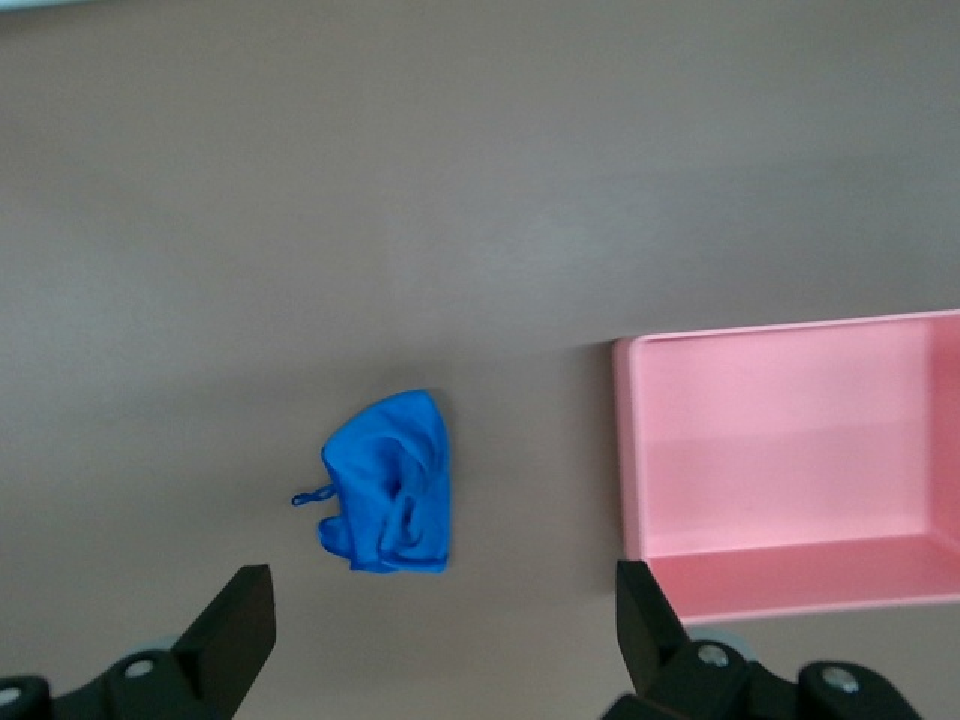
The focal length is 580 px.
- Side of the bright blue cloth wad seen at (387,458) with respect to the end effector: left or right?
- The lateral correction needed for the bright blue cloth wad seen at (387,458) is to the left.
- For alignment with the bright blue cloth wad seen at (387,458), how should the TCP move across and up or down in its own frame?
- The in-plane displacement from the gripper axis to the bright blue cloth wad seen at (387,458) amounts to 7.5 cm to the left and 7.4 cm down.
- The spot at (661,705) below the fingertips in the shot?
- Yes.
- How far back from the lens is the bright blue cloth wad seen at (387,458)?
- Looking through the camera, the bright blue cloth wad seen at (387,458) is about 54.3 cm away.
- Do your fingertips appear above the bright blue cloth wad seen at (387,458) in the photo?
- No.
